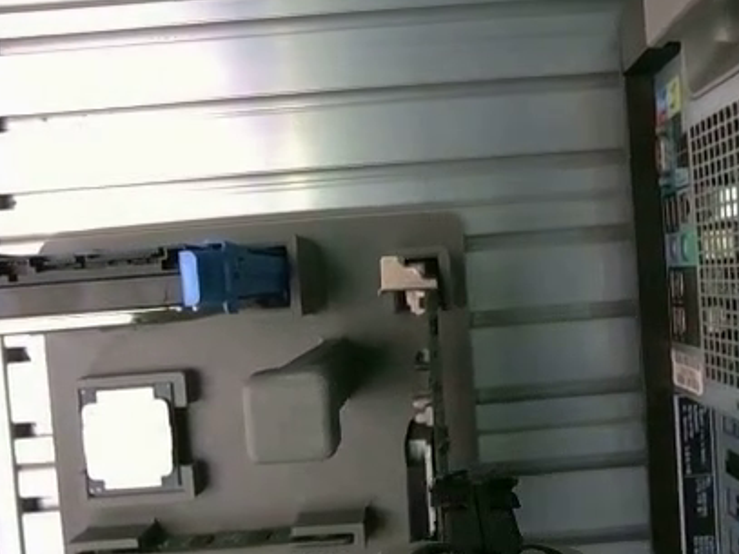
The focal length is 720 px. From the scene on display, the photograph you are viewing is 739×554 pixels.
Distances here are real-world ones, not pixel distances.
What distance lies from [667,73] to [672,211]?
0.213 ft

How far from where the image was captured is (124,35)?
0.385 metres

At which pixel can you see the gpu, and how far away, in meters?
(423, 400), 0.292 meters

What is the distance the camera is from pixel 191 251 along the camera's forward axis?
215 mm

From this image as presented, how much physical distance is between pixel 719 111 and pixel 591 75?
0.099m

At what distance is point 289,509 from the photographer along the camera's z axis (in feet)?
1.210

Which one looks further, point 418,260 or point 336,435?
point 418,260

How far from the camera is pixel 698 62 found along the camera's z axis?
0.958ft

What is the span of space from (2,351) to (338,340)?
182 millimetres

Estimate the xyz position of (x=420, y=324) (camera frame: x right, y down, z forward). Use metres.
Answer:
(0.026, 0.024, 0.365)

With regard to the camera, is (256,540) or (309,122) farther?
(309,122)

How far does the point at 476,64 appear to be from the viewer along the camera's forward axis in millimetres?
367

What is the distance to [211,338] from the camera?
37.3 centimetres

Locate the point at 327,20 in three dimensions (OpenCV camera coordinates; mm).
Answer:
(-21, -132, 374)

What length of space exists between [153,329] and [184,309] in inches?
6.24

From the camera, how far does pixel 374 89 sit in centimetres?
37.2

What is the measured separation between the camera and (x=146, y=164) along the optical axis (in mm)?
384

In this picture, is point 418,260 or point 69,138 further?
point 69,138
